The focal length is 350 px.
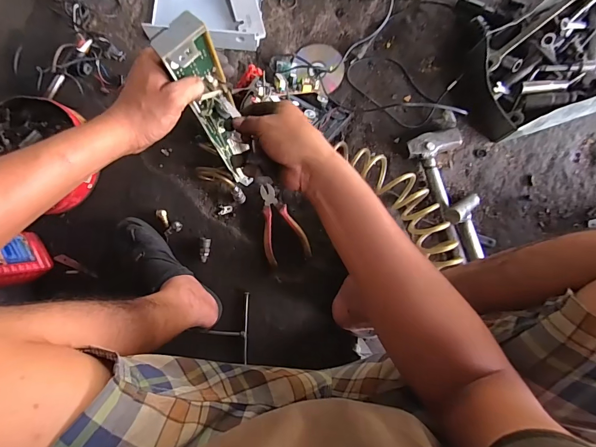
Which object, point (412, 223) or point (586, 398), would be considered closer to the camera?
point (586, 398)

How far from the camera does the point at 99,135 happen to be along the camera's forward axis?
1.107 ft

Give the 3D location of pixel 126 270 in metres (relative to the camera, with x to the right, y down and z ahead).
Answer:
(-0.350, 0.097, 0.691)

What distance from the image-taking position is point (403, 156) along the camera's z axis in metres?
0.752

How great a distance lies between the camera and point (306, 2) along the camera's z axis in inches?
30.38

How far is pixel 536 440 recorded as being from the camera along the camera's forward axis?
0.782ft

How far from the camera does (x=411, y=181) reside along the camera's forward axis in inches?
26.64

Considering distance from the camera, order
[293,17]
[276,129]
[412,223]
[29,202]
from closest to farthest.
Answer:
[29,202], [276,129], [412,223], [293,17]

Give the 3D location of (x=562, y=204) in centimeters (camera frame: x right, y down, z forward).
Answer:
(53.5, -3.8, 74.2)

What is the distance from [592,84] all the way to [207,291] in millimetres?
836

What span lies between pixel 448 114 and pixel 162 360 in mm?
645

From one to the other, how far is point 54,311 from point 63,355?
5.5cm

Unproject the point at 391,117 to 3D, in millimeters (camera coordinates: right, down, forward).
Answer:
(198, -227, 763)

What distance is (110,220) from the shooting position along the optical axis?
73.9 centimetres

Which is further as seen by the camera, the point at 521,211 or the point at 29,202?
the point at 521,211

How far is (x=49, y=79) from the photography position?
0.710 m

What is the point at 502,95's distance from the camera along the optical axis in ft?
2.360

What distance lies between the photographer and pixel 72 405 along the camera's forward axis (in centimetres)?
25.2

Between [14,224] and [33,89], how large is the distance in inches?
25.33

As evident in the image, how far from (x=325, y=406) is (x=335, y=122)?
54.7 centimetres

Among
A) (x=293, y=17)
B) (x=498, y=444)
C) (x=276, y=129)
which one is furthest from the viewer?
(x=293, y=17)

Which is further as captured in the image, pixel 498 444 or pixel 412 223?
pixel 412 223

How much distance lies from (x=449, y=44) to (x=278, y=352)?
0.734m
